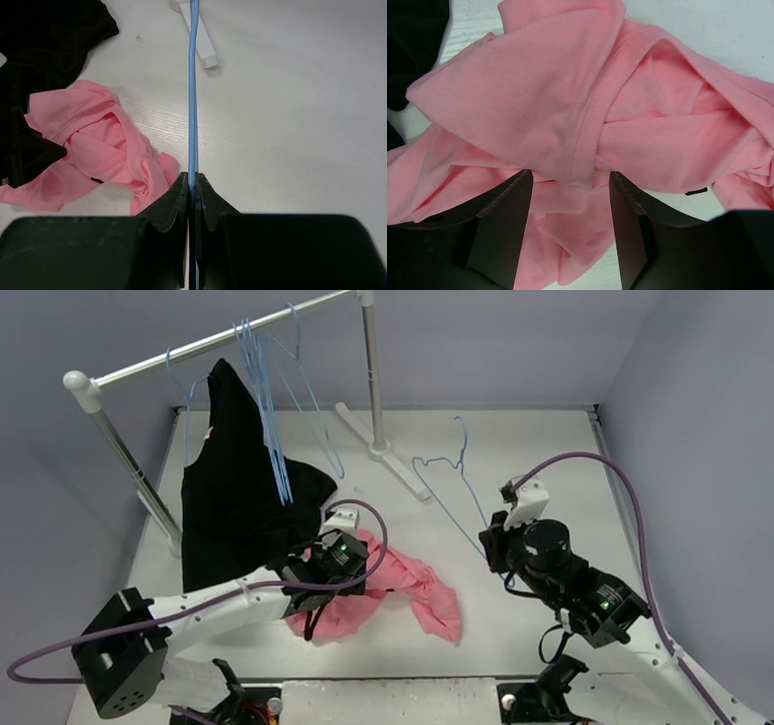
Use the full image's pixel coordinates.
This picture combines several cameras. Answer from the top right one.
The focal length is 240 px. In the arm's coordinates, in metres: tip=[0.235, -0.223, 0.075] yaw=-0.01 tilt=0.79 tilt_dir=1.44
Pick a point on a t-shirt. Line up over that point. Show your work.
T-shirt: pixel (526, 102)
Spot straight below the gripper: (569, 175)
Error right in the picture ≈ -0.025 m
Error up in the picture ≈ 0.044 m
Picture right, in the arm's axes = (cos(yaw), sin(yaw)) = (cos(-0.01), sin(-0.01)) = (1.000, -0.010)
Picture up, in the arm's axes = (-sin(yaw), cos(yaw)) = (0.010, 1.000)
Move = error right · picture right + error up · picture up = -0.025 · (1.000, -0.010) + 0.044 · (0.010, 1.000) = (-0.025, 0.044) m
New position = tip + move = (0.235, -0.223) + (-0.025, 0.044) = (0.210, -0.179) m
Distance to move = √((-0.025)² + 0.044²) = 0.051 m
Lined up before the move (within 0.02 m)? 0.051 ≥ 0.02, so no
